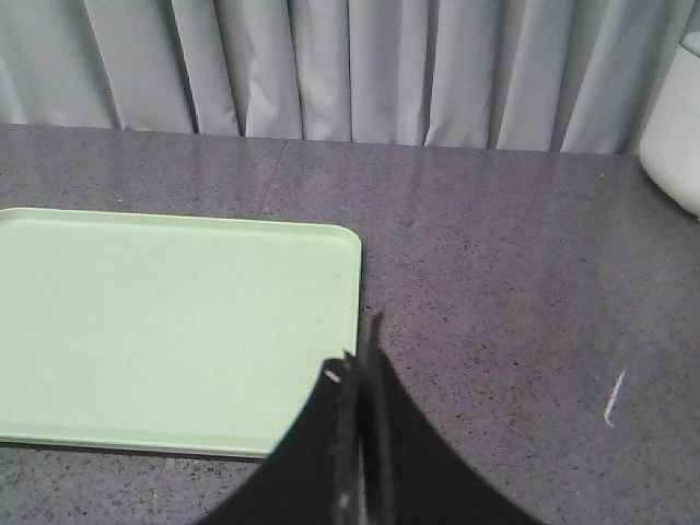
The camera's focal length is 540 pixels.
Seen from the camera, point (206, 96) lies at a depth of 29 inches.
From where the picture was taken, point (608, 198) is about 25 inches away.
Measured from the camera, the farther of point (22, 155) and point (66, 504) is point (22, 155).
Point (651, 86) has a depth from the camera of 27 inches.
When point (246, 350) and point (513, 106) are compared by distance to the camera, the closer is point (246, 350).
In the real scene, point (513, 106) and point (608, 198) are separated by 7 inches, point to point.
